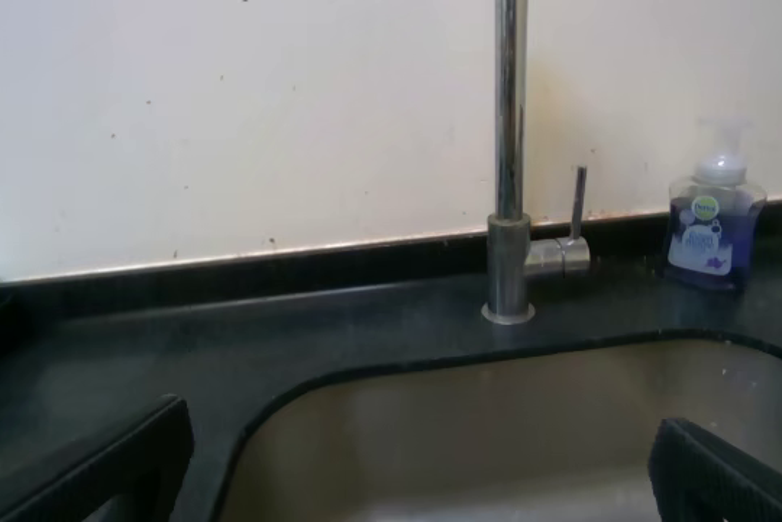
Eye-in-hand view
Ignoring sideways offset, the faucet is ahead of the fingertips along the approach axis by 30.2 cm.
Relative to the gripper, the faucet is on the right.
